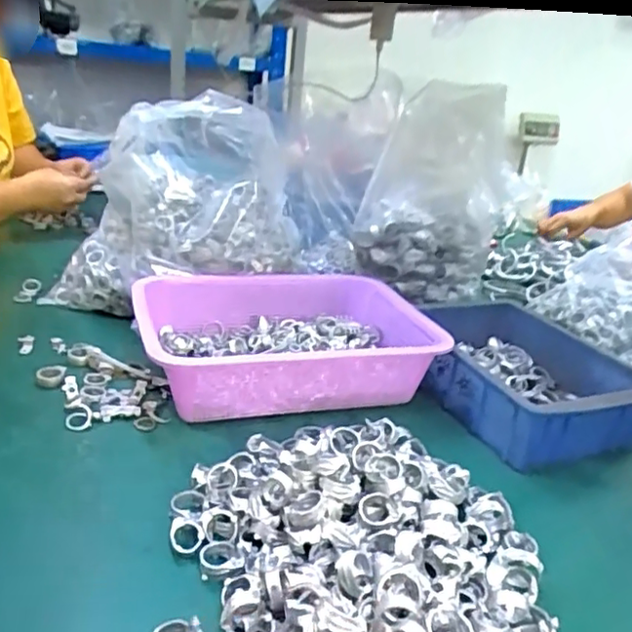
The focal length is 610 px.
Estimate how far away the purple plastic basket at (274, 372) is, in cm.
66.4
